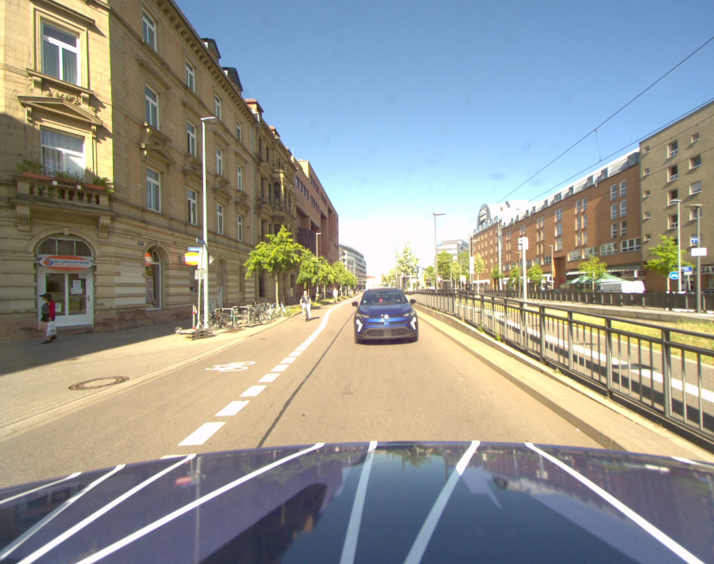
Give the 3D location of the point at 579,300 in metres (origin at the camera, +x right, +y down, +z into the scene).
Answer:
(15.21, 1.25, 19.69)

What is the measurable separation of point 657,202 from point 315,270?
4105cm

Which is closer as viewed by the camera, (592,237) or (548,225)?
(592,237)

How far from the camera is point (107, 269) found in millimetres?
12415

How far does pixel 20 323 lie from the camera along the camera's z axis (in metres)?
10.8

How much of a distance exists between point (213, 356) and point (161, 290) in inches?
362

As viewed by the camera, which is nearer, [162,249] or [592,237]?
[162,249]

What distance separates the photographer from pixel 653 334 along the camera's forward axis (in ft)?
29.7

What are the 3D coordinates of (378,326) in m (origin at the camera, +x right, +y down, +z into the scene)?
(0.58, 1.15, 7.76)

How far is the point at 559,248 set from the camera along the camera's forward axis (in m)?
57.8

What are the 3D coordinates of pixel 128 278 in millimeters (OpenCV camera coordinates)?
(-9462, -110, 13240)

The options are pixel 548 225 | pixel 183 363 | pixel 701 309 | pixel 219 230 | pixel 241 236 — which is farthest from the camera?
pixel 548 225

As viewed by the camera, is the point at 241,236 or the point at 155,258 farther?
the point at 241,236

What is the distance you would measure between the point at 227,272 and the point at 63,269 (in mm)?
10202

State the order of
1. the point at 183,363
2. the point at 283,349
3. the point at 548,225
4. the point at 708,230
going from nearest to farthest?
the point at 183,363 → the point at 283,349 → the point at 708,230 → the point at 548,225

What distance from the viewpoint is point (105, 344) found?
34.1ft

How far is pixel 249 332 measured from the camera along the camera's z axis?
13.0m

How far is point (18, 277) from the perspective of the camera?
10.8 meters

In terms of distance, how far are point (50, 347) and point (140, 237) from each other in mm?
5532

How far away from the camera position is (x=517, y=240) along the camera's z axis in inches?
2849

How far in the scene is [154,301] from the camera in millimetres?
15958

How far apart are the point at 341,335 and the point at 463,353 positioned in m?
5.17

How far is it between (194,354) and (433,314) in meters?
9.43
